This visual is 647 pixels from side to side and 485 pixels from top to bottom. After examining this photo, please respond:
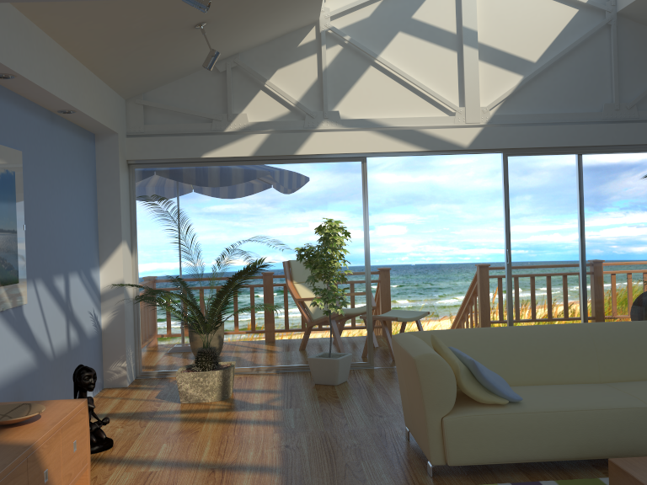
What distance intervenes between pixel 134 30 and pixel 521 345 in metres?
3.30

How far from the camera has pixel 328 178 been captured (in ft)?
22.9

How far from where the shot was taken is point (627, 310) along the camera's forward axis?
7092mm

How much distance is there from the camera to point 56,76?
467cm

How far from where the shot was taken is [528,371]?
177 inches

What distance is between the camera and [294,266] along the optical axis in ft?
22.8

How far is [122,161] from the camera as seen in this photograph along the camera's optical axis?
658 centimetres

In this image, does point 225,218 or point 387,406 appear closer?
point 387,406

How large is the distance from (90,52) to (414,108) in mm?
3069

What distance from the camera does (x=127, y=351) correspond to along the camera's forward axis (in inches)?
257

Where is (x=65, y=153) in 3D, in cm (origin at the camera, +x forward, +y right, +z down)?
(552, -192, -66)

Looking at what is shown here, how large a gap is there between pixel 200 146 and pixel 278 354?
205cm

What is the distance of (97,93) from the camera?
18.8 ft

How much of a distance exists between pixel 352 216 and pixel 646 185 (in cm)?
280

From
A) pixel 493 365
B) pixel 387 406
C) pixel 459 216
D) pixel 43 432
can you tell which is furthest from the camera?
pixel 459 216

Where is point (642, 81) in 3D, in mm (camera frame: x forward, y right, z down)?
(7099, 3025, -1531)

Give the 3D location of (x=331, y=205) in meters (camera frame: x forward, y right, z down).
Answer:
(6.98, 0.07, -0.34)

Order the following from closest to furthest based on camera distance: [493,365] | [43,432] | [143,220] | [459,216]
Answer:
[43,432], [493,365], [143,220], [459,216]

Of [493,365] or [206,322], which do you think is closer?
[493,365]

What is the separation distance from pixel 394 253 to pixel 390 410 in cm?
838

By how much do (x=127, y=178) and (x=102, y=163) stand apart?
378 millimetres

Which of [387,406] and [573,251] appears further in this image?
[573,251]

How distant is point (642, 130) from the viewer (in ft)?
23.0
